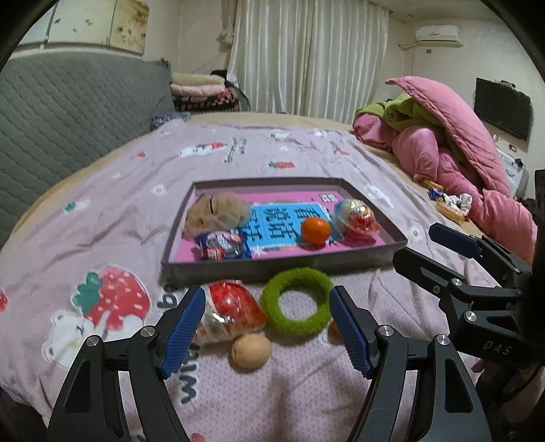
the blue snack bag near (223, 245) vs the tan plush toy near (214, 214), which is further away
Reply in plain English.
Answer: Looking at the blue snack bag near (223, 245) and the tan plush toy near (214, 214), the one further back is the tan plush toy.
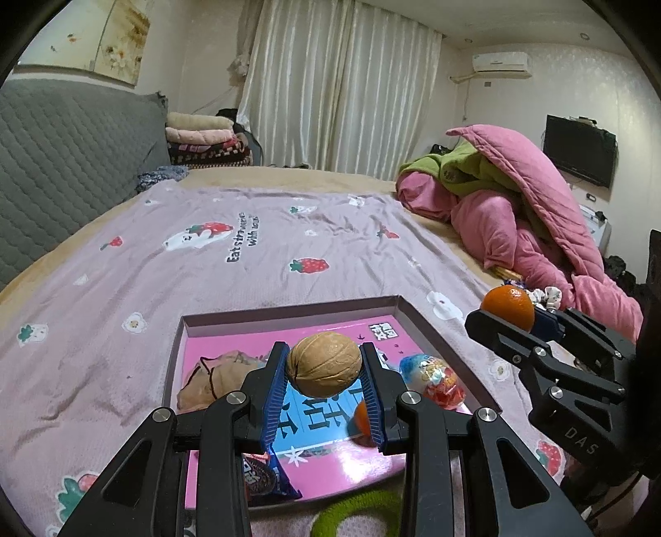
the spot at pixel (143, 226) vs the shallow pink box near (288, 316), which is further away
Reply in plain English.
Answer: Looking at the spot at pixel (143, 226) and the shallow pink box near (288, 316), the one further back is the spot at pixel (143, 226).
